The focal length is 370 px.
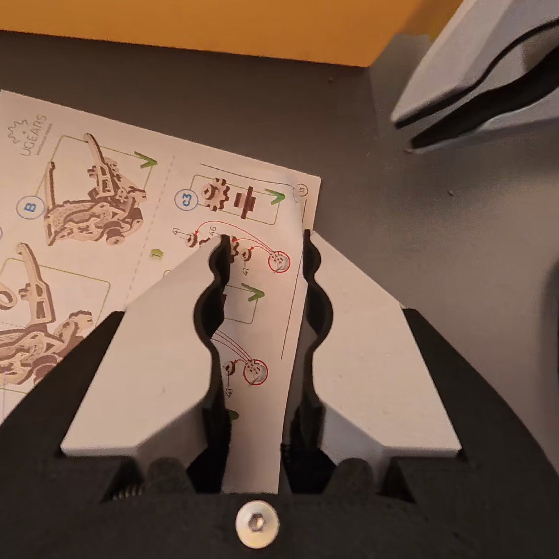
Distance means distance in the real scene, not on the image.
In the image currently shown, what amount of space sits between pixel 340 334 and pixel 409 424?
2.5 centimetres

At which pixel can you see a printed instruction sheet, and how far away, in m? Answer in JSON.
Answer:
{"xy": [69, 235], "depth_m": 0.141}

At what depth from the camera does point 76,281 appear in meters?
0.14

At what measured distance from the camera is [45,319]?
131mm

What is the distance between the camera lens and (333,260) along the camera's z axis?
11.5cm

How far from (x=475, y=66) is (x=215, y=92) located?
4.45 inches

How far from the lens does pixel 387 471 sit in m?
0.07

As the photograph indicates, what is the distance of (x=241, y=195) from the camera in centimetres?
16.2

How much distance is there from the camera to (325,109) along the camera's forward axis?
0.607ft

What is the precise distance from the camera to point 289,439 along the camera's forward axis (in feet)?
0.47

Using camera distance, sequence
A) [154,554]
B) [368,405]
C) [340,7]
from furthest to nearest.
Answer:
[340,7] → [368,405] → [154,554]

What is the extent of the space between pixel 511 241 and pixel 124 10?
0.692 ft

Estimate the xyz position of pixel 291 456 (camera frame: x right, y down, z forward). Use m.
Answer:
(0.004, 0.068, 0.143)

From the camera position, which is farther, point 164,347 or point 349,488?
point 164,347

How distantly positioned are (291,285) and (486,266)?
10.2 cm

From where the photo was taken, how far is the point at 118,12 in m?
0.15

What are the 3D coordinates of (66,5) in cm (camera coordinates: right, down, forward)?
(-8.6, -11.1, 14.2)
